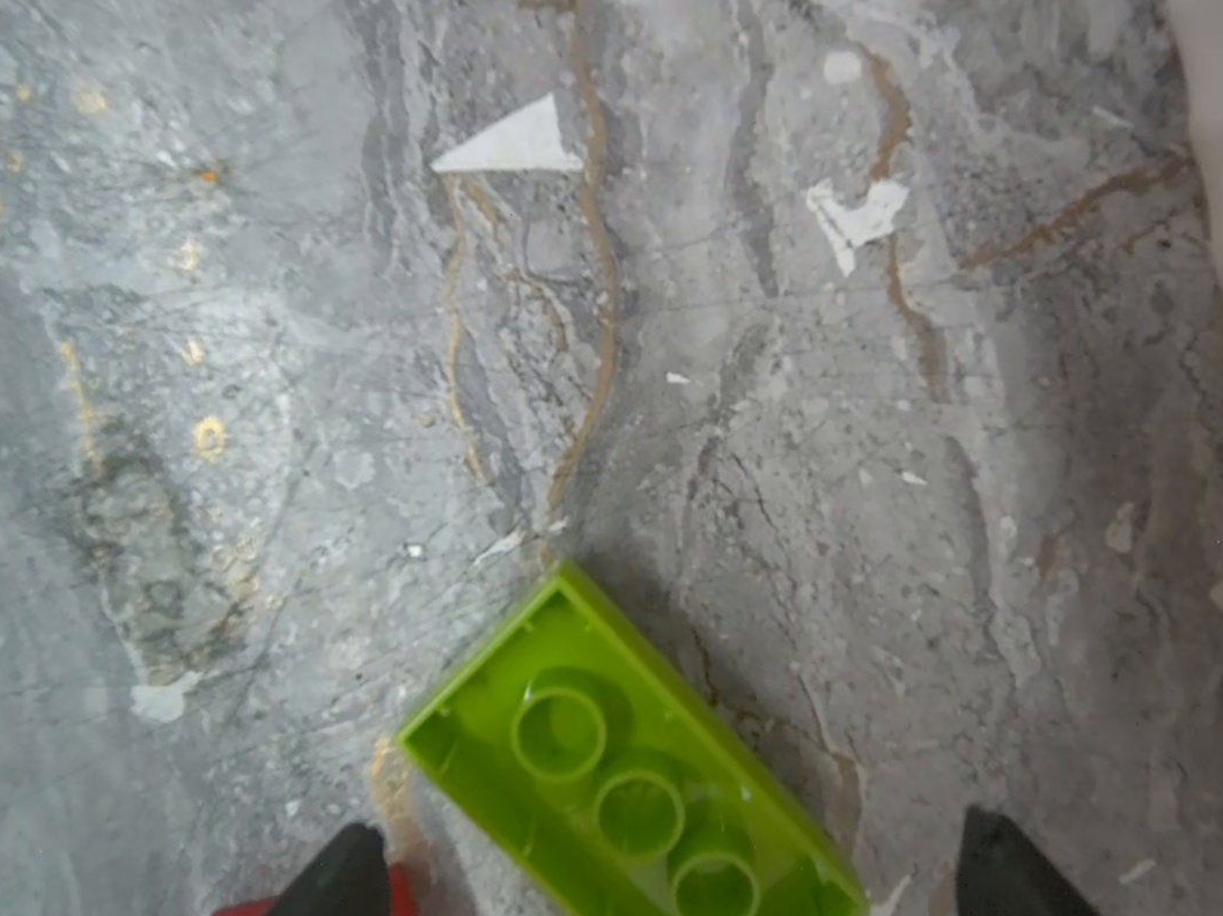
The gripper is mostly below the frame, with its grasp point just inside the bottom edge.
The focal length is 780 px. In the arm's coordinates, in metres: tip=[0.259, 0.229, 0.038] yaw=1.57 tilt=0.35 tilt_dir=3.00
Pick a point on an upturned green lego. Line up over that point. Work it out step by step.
Upturned green lego: at (631, 806)
Where the gripper would land: (677, 800)
Gap right in the picture ≈ -0.007 m
Gap up in the picture ≈ -0.002 m
Picture right, in the arm's axes = (cos(yaw), sin(yaw)) = (cos(1.57), sin(1.57)) = (0.001, 1.000)
Picture up, in the arm's axes = (-sin(yaw), cos(yaw)) = (-1.000, 0.001)
Move = gap right × picture right + gap up × picture up = -0.007 × (0.001, 1.000) + (-0.002) × (-1.000, 0.001) = (0.002, -0.007) m
New position = tip + move = (0.259, 0.229) + (0.002, -0.007) = (0.261, 0.222) m
Distance to move = √(0.002² + (-0.007)²) = 0.007 m
Lined up before the move (within 0.02 m)? 0.007 < 0.02, so yes
